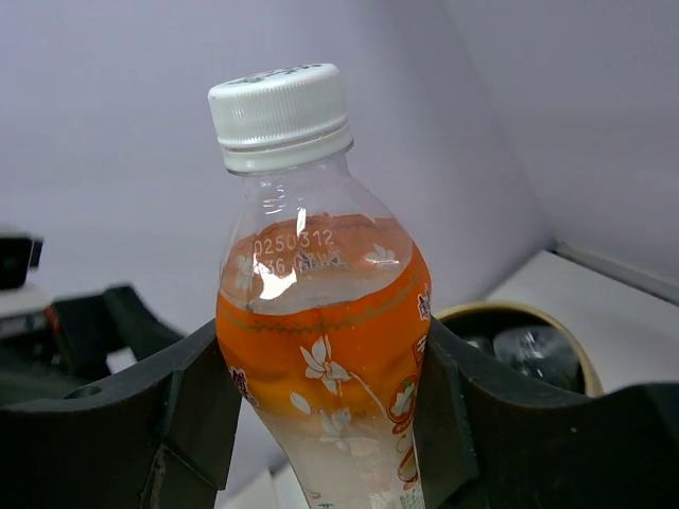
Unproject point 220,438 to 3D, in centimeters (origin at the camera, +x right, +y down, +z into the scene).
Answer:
(-3.1, 4.7, 10.7)

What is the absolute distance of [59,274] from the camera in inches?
21.96

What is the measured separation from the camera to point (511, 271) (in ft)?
2.776

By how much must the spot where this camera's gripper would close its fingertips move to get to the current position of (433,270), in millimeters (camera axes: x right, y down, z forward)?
(178, 6, 641)

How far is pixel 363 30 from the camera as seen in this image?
2.010 ft

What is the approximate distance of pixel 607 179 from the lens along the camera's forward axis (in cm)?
58.7

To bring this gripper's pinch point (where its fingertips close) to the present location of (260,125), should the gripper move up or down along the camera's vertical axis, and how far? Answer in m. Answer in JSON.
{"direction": "up", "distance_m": 0.048}

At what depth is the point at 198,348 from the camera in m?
0.100

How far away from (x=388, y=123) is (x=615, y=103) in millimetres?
311

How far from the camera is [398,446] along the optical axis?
12.1 cm

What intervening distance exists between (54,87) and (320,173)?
54.8 centimetres

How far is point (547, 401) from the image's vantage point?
6.3cm

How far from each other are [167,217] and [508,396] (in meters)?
0.595

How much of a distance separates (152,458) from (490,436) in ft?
0.182

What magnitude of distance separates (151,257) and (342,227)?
1.867ft

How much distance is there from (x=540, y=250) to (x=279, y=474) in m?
0.661

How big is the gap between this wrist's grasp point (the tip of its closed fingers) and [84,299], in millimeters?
207

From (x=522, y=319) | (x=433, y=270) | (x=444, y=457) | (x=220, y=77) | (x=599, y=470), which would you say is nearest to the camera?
(x=599, y=470)

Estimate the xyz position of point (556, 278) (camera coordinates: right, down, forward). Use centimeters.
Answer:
(38.6, 3.7, 74.8)

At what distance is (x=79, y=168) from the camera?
52.8 centimetres

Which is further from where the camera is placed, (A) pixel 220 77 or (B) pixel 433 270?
(B) pixel 433 270

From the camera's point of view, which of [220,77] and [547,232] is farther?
[547,232]

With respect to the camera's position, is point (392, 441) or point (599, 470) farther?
point (392, 441)

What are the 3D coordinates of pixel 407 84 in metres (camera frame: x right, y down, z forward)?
(0.105, -0.274, 0.661)

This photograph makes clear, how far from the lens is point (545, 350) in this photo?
360 mm

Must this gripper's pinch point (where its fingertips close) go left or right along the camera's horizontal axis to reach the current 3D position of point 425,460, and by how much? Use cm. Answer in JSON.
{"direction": "right", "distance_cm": 2.7}

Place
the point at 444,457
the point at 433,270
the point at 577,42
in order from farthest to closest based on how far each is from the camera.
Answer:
the point at 433,270 → the point at 577,42 → the point at 444,457
